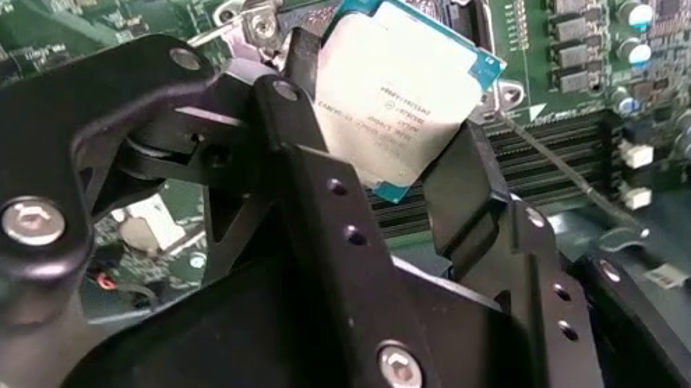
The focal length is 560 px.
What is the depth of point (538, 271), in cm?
10.0
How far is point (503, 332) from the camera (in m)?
0.090
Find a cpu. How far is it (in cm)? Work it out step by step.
Pixel: (406, 83)
Opposite edges: (318, 53), (453, 136)
Size in pixels = sqrt((453 - 318)^2 + (136 - 53)^2) = 158 px
Physical size: about 4.4 cm
Distance = focal length * physical size / size in pixels = 560 * 4.4 / 158 = 15.6 cm
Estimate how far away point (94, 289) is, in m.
0.278
